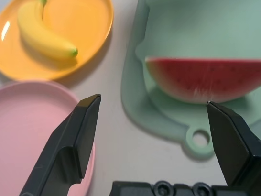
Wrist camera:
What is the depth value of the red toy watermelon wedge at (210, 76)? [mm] 176 mm
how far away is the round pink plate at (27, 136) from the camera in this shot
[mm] 257 mm
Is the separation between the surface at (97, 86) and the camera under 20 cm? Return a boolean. false
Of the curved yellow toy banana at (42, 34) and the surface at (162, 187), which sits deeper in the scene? the curved yellow toy banana at (42, 34)
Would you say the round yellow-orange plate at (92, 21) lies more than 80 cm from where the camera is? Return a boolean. false
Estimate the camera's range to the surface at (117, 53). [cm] 28.3 cm
